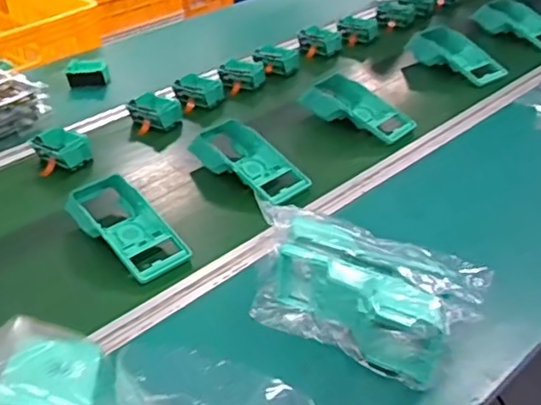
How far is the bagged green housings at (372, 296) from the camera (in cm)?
63.8
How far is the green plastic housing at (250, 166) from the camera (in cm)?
89.2
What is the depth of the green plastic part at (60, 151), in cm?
95.1
